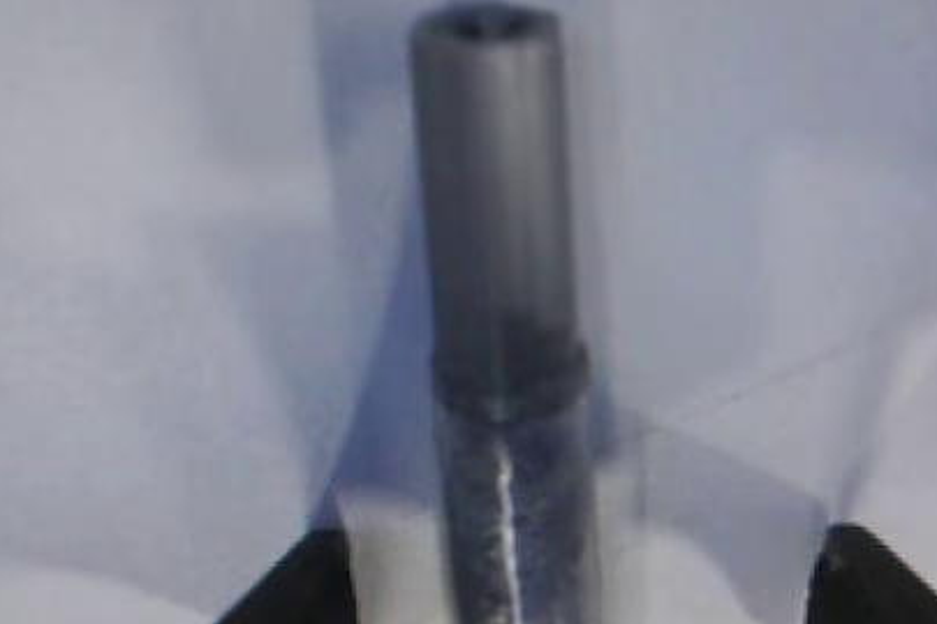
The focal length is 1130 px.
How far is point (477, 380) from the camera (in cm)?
9.8
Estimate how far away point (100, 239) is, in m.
0.100
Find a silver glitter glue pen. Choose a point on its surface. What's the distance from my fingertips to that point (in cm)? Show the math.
Where the fingertips would meet: at (577, 561), depth ≈ 12.1 cm
Silver glitter glue pen: at (487, 61), depth ≈ 8.5 cm
Forward = object depth − fingertip depth = 8.5 − 12.1 = -3.6 cm
Right of the fingertips ≈ -0.6 cm
Down from the fingertips ≈ -4.5 cm
Straight-line distance = √(forward² + right² + down²) = √((-3.6)² + (-0.6)² + (-4.5)²) = 5.8 cm
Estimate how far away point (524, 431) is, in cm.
10.2
